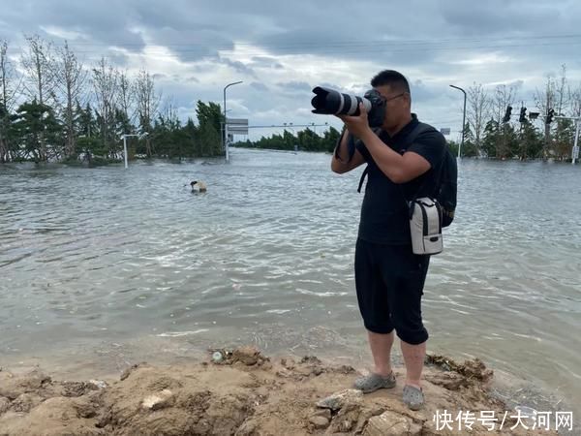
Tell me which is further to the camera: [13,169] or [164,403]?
[13,169]

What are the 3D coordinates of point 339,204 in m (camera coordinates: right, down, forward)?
(1.48, -0.39, 14.59)

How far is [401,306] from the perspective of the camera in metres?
2.81

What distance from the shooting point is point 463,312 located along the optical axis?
5234mm

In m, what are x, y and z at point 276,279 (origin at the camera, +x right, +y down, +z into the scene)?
(-0.18, 0.81, 6.36)

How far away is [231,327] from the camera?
482 centimetres

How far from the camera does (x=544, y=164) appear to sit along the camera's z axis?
4422 centimetres

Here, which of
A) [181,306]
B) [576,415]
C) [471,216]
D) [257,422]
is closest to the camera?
[257,422]

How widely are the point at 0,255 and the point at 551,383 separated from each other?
7535 mm

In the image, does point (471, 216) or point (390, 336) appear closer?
point (390, 336)

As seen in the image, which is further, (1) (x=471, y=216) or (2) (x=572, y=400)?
(1) (x=471, y=216)

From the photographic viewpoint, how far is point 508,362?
13.4 feet

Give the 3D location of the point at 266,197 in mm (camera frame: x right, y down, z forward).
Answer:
(-828, -726, 16859)

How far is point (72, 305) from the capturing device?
17.4 feet

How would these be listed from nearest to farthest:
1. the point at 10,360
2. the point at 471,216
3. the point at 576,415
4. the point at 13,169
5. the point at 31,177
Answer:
the point at 576,415 → the point at 10,360 → the point at 471,216 → the point at 31,177 → the point at 13,169

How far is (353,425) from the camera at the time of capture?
2.65 meters

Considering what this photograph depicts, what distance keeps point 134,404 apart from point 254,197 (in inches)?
554

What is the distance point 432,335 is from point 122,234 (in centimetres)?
657

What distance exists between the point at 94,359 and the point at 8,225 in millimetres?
7715

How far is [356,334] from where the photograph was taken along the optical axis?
15.2ft

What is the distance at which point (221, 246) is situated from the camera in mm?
8344

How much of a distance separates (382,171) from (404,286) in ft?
2.20

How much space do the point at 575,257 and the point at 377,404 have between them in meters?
6.45
